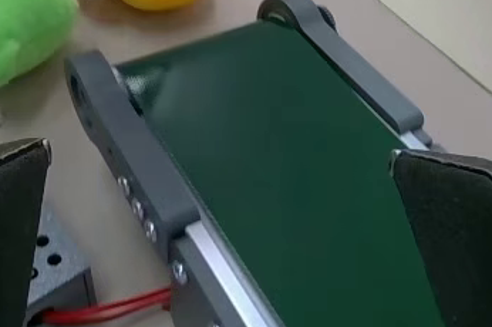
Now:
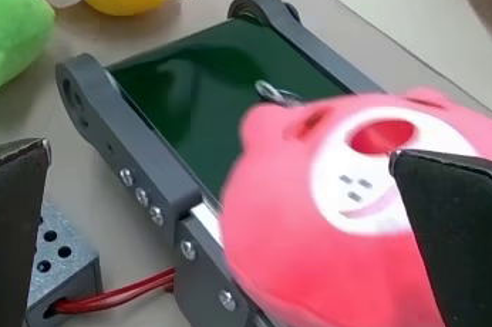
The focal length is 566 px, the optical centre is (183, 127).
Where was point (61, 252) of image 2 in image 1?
[51, 259]
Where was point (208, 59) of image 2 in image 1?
[226, 62]
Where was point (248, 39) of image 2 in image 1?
[273, 43]
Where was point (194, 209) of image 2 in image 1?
[189, 228]
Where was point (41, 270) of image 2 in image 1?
[32, 277]
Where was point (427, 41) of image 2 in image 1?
[480, 57]
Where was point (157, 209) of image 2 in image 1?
[151, 224]
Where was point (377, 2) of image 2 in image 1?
[428, 10]
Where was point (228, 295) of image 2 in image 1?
out of view
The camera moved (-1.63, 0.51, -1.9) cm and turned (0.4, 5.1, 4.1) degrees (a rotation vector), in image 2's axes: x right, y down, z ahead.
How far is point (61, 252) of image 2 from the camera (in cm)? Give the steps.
In image 1: (51, 259)
Lens distortion: small
With the camera's turn undone = (51, 259) rotated by (-0.4, -5.1, -4.1) degrees = (7, 278)
Disparity in x = 7 − 61 = -54 px
Pixels from centre = 7 − 183 = -176 px
Depth = (focal length × move right − pixels from centre × move ahead) ÷ disparity = (566 × (-1.63) − (-176) × (-1.9)) ÷ (-54) = (-922.58 − 334.4) ÷ (-54) = -1256.98 ÷ (-54) = 23.3 cm
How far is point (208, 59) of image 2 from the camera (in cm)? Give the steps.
In image 1: (226, 62)
Lens distortion: small
With the camera's turn undone = (226, 62) rotated by (-0.4, -5.1, -4.1) degrees = (171, 65)
Disparity in x = 171 − 208 = -37 px
Pixels from centre = 171 − 183 = -12 px
Depth = (focal length × move right − pixels from centre × move ahead) ÷ disparity = (566 × (-1.63) − (-12) × (-1.9)) ÷ (-37) = (-922.58 − 22.8) ÷ (-37) = -945.38 ÷ (-37) = 25.6 cm
